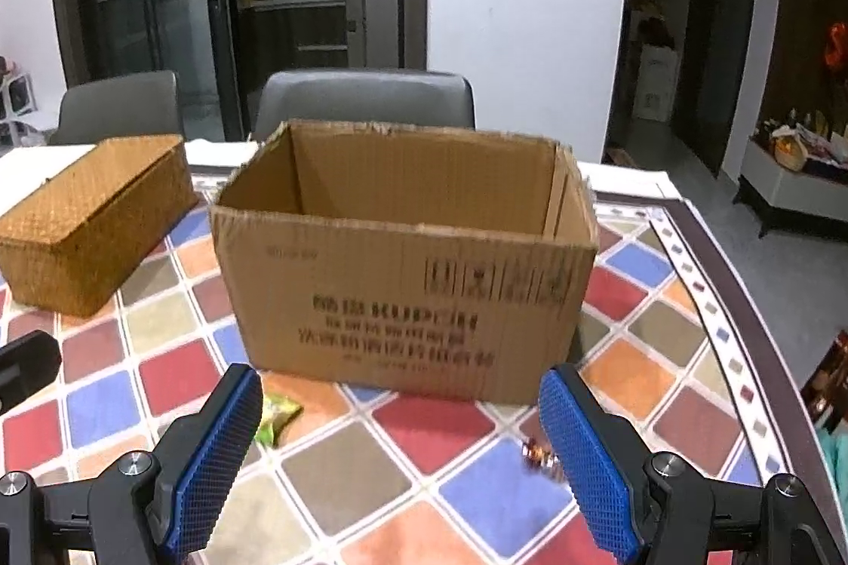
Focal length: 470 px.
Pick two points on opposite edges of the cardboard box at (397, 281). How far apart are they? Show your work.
Physical size ≈ 20.0 cm
Edges: (385, 387), (415, 128)
Apparent size = √((415 − 385)² + (387 − 128)²) = 261 px
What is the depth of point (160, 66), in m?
1.588
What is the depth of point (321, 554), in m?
0.227
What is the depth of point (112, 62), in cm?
161.4
